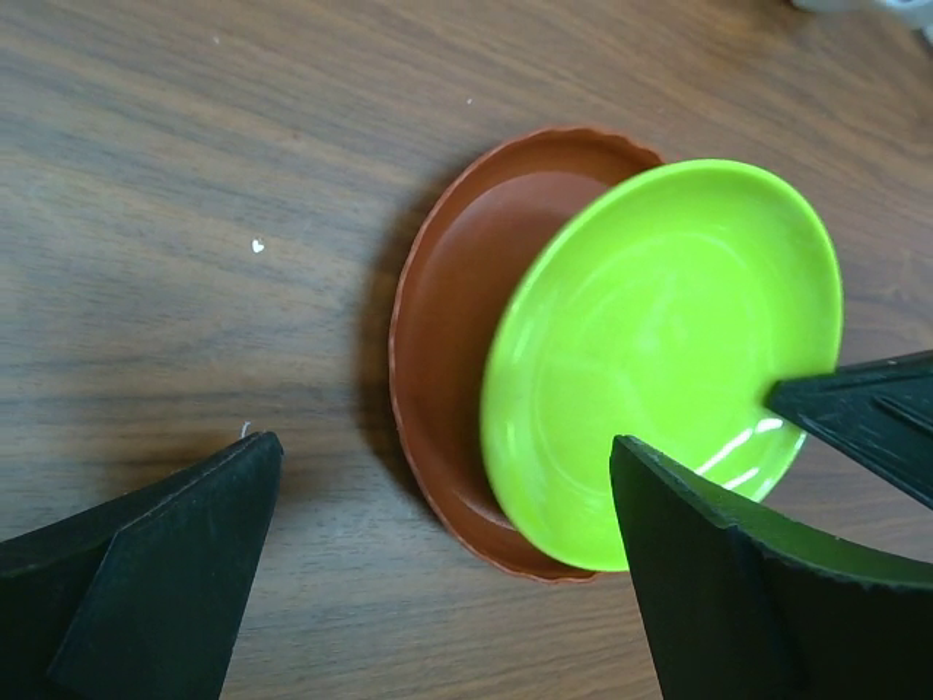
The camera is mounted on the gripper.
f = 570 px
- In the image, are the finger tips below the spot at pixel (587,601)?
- No.
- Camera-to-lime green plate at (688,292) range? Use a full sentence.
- Measured from the camera, the lime green plate at (688,292) is 209 mm away.
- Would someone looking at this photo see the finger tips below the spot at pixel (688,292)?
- Yes.
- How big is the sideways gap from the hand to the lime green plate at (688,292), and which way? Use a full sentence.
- The lateral shift required before the jaws line up with the lime green plate at (688,292) is 87 mm right.
